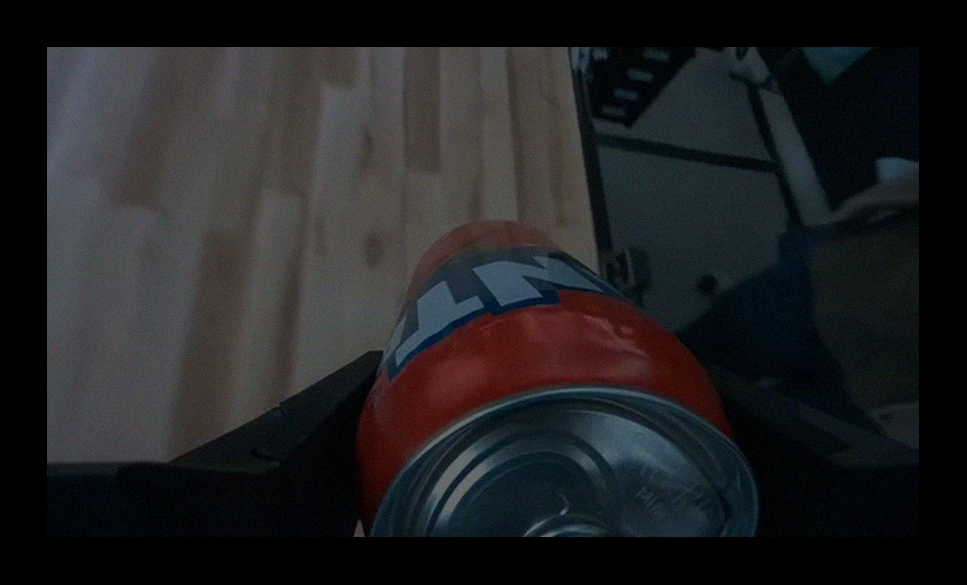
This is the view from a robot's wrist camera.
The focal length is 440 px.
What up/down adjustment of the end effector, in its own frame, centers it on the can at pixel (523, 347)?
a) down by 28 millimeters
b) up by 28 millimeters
b)
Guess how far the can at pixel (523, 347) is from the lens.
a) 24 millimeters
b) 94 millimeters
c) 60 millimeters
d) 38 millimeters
c)
